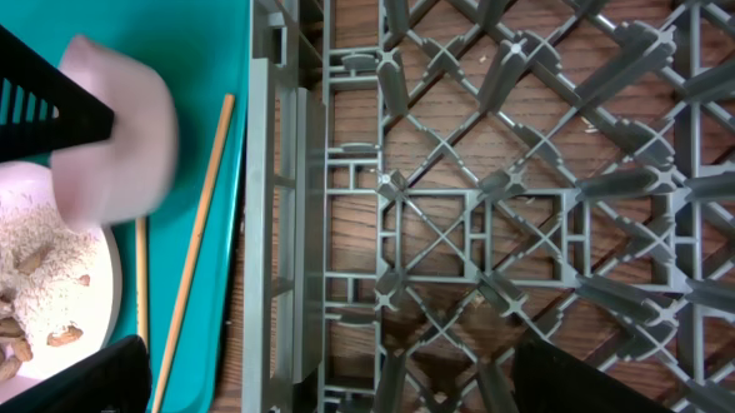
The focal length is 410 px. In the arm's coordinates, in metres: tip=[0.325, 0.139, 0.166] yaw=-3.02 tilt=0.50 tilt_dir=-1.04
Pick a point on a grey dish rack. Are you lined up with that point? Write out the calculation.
Grey dish rack: pixel (280, 287)
Spot straight below the gripper: (386, 276)
Error right in the picture ≈ -0.046 m
Error up in the picture ≈ 0.001 m
Picture right, in the arm's axes = (cos(yaw), sin(yaw)) = (cos(-3.02), sin(-3.02)) = (-0.993, -0.121)
Picture up, in the arm's axes = (-sin(yaw), cos(yaw)) = (0.121, -0.993)
Move = error right × picture right + error up × picture up = -0.046 × (-0.993, -0.121) + 0.001 × (0.121, -0.993) = (0.046, 0.005) m
Goal = tip + move = (0.325, 0.139) + (0.046, 0.005) = (0.371, 0.144) m
Length of the move = √(0.046² + 0.005²) = 0.046 m
Lined up (within 0.02 m)? 0.046 ≥ 0.02, so no
